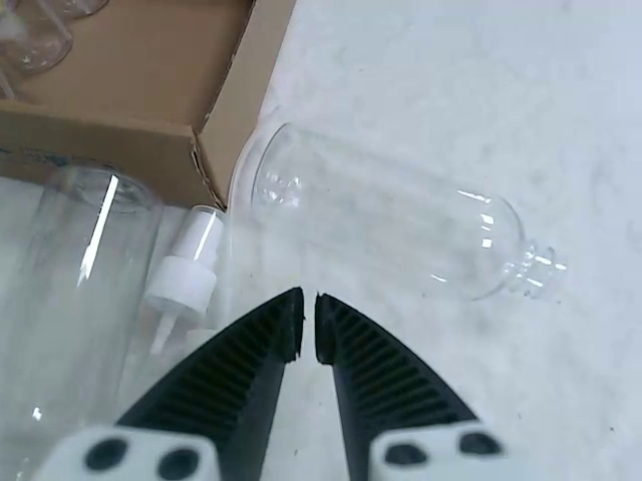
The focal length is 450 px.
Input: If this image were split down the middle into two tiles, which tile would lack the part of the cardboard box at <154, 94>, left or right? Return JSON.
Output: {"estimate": "right"}
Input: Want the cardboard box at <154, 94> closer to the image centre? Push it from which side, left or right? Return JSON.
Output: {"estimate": "left"}
